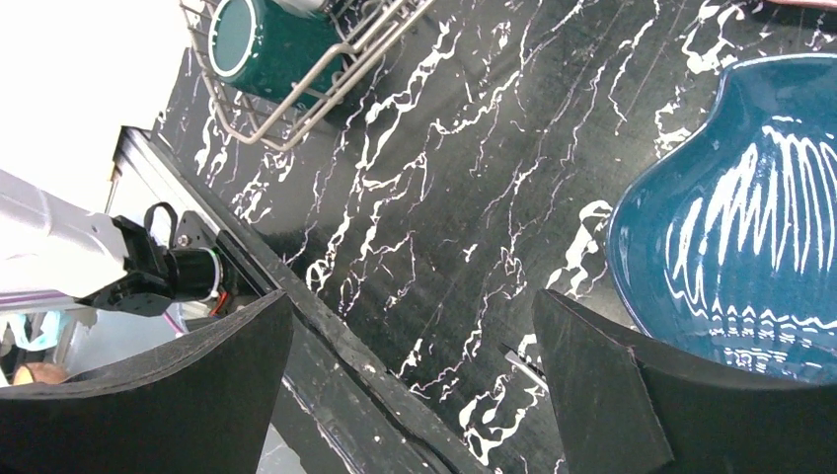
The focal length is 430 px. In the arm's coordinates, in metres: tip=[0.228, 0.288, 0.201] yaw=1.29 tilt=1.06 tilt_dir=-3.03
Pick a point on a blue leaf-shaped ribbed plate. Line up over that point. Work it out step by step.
Blue leaf-shaped ribbed plate: pixel (750, 197)
Where the gripper would land: (551, 279)
Offset right in the picture ≈ 0.115 m
Offset up in the picture ≈ 0.046 m
Picture right, in the arm's axes = (cos(yaw), sin(yaw)) = (cos(1.29), sin(1.29)) = (0.277, 0.961)
Picture up, in the arm's axes = (-sin(yaw), cos(yaw)) = (-0.961, 0.277)
Move = offset right × picture right + offset up × picture up = 0.115 × (0.277, 0.961) + 0.046 × (-0.961, 0.277) = (-0.012, 0.123) m
Target = tip + move = (0.228, 0.288) + (-0.012, 0.123) = (0.216, 0.411) m
Length of the move = √((-0.012)² + 0.123²) = 0.124 m
Lined up to begin with (within 0.02 m)? 0.124 ≥ 0.02, so no
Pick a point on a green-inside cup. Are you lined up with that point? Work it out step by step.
Green-inside cup: pixel (262, 44)
Where the gripper would land: (551, 279)
Offset right in the picture ≈ -0.196 m
Offset up in the picture ≈ 0.188 m
Picture right, in the arm's axes = (cos(yaw), sin(yaw)) = (cos(1.29), sin(1.29)) = (0.277, 0.961)
Picture up, in the arm's axes = (-sin(yaw), cos(yaw)) = (-0.961, 0.277)
Move = offset right × picture right + offset up × picture up = -0.196 × (0.277, 0.961) + 0.188 × (-0.961, 0.277) = (-0.235, -0.136) m
Target = tip + move = (0.228, 0.288) + (-0.235, -0.136) = (-0.007, 0.152) m
Length of the move = √((-0.235)² + (-0.136)²) = 0.272 m
Lined up (within 0.02 m)? 0.272 ≥ 0.02, so no
